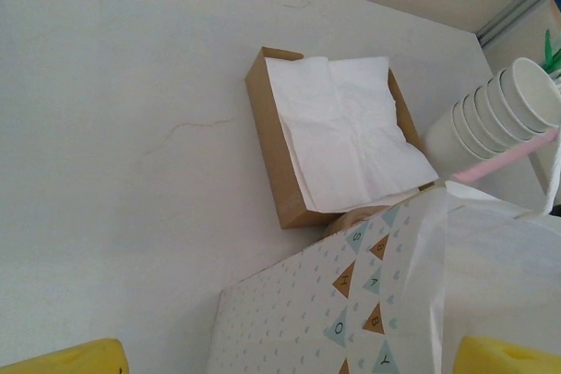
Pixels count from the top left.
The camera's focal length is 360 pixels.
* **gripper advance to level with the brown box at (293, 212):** 28.1 centimetres
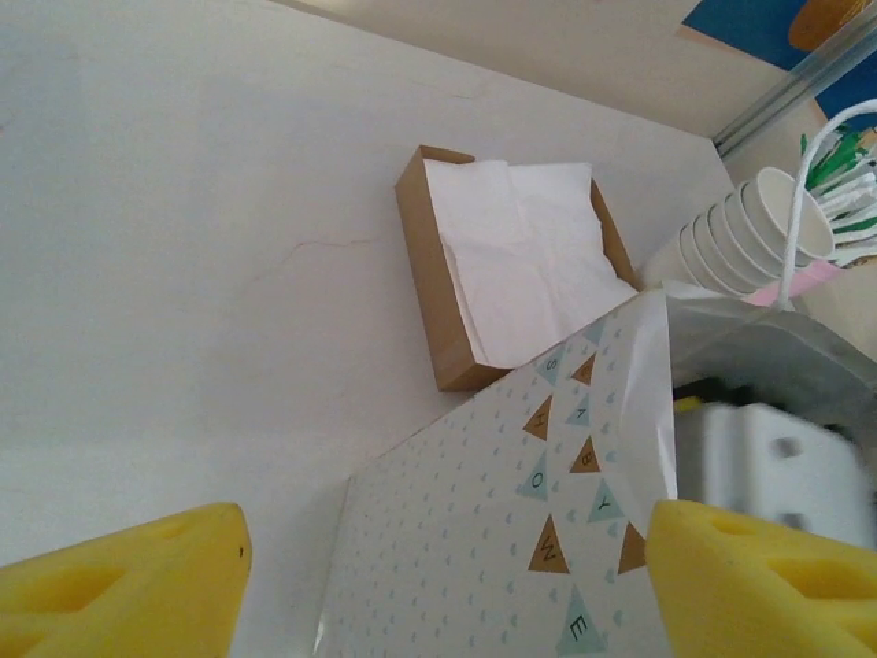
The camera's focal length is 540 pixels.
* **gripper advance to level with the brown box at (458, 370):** 28.1 centimetres
